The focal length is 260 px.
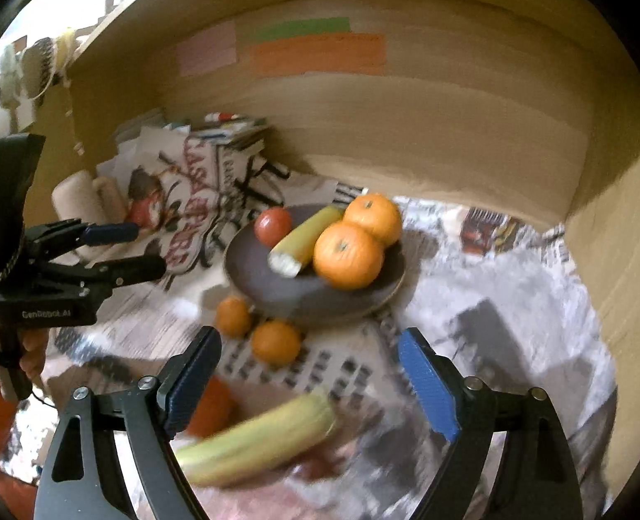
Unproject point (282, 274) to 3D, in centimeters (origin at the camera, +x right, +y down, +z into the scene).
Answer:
(-3.8, 1.5, 26.2)

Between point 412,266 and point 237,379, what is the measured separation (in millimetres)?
217

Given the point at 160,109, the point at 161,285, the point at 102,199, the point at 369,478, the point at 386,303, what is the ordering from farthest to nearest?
the point at 160,109
the point at 102,199
the point at 161,285
the point at 386,303
the point at 369,478

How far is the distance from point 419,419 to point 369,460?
0.049m

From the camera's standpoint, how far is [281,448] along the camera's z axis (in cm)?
11.5

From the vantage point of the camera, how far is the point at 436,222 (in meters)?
0.358

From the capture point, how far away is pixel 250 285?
0.242 m

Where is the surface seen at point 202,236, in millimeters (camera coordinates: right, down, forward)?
(-160, -33, 323)

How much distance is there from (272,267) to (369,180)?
0.214 m

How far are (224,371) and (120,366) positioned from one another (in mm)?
108

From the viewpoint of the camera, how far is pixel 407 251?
311mm

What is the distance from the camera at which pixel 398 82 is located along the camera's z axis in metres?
0.268

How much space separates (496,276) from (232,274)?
0.311 meters

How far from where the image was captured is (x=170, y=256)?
30.1 centimetres

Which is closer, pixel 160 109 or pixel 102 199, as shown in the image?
pixel 102 199

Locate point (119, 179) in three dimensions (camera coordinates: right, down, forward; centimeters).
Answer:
(-35.9, -14.9, 33.8)

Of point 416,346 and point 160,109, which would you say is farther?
point 160,109

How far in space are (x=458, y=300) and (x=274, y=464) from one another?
0.224m

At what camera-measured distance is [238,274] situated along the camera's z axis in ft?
0.817

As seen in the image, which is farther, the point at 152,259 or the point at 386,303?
the point at 386,303

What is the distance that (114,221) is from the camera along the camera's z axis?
1.141 ft

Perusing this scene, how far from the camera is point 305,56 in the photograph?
28.3cm

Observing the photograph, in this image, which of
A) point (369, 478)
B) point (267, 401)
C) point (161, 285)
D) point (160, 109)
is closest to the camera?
point (369, 478)
